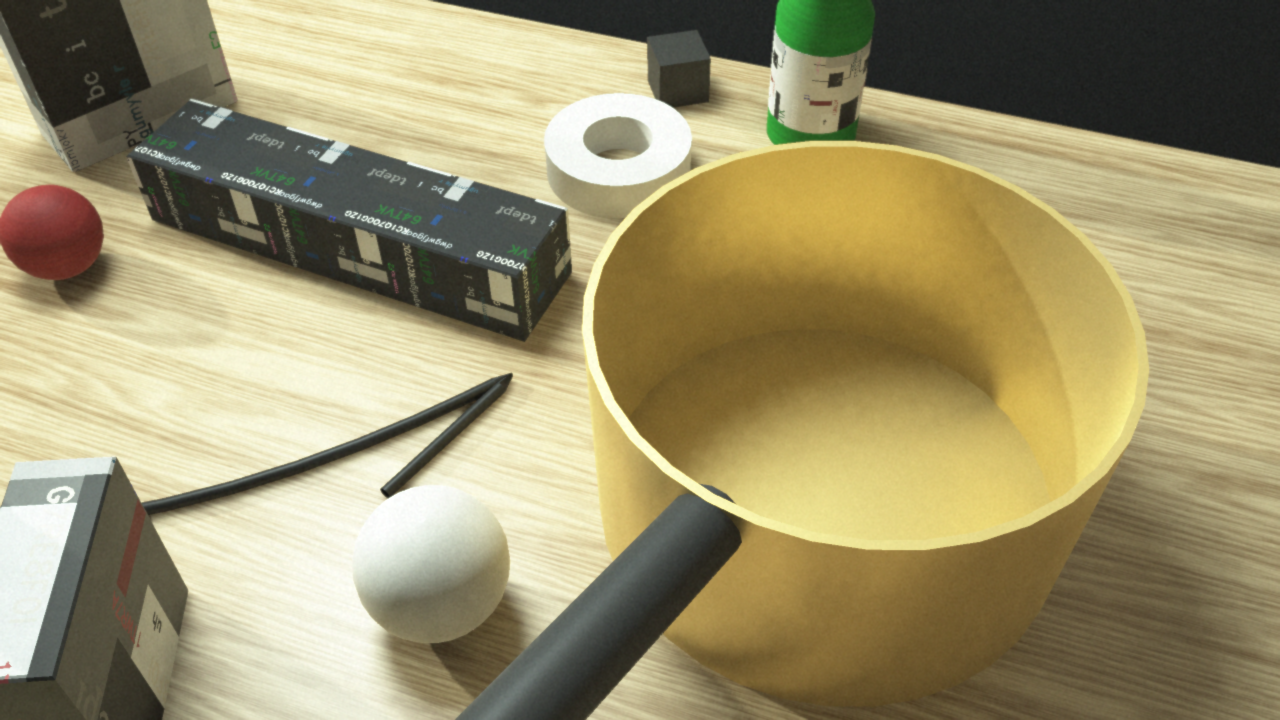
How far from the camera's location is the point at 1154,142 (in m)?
0.902

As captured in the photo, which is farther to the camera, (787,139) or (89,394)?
(787,139)

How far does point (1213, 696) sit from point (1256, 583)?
5.0cm

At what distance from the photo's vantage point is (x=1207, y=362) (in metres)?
0.484

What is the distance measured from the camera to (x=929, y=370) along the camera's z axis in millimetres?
477

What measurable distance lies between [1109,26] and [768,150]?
0.535m

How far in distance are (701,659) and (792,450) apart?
0.092 m

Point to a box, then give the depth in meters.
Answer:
[357, 216], 0.489 meters

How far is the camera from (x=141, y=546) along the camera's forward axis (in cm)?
37.6

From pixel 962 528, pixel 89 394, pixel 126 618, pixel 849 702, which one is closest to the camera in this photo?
pixel 126 618

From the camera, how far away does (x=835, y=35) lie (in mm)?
521

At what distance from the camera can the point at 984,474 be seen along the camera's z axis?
17.45 inches

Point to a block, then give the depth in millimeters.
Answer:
(678, 68), 581 millimeters

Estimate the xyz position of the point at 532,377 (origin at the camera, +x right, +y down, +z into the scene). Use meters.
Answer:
(-0.043, 0.007, 0.481)

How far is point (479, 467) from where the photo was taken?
0.452 meters

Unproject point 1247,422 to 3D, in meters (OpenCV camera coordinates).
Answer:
(0.232, 0.024, 0.464)

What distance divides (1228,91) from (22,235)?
30.26 inches

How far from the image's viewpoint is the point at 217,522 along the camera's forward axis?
1.431 feet

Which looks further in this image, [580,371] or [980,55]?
[980,55]
